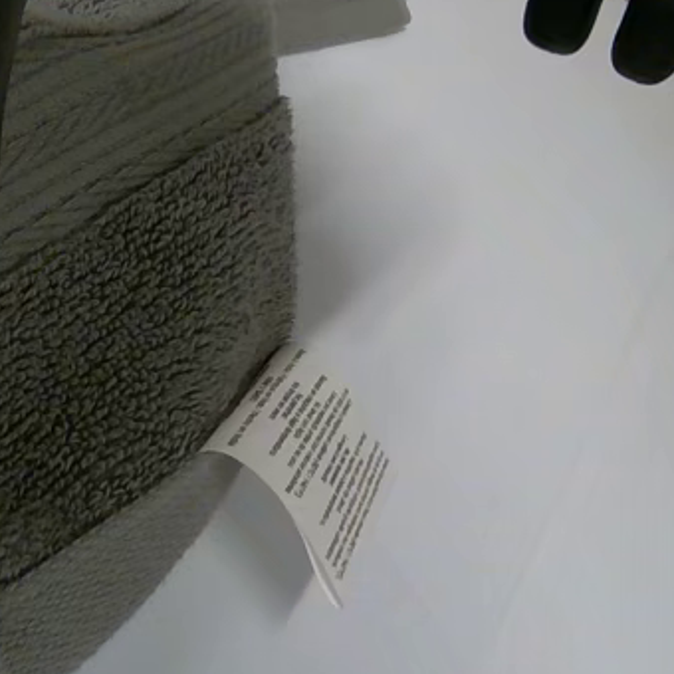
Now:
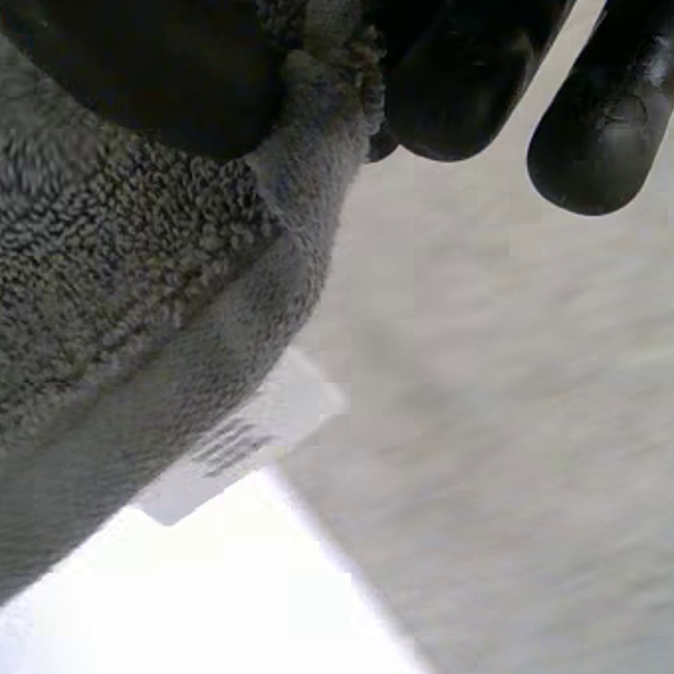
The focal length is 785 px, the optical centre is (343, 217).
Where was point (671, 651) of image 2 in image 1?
out of view
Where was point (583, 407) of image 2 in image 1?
out of view
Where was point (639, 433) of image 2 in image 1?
out of view
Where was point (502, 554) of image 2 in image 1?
out of view
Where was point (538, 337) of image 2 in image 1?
out of view
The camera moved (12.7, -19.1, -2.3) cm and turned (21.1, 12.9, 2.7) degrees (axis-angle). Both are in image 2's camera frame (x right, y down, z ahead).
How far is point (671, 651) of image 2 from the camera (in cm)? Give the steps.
Match in image 1: out of view, so can't triangulate
Depth ~ 62.6 cm
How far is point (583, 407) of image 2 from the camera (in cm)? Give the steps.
Match in image 1: out of view, so can't triangulate
Depth ~ 63.4 cm
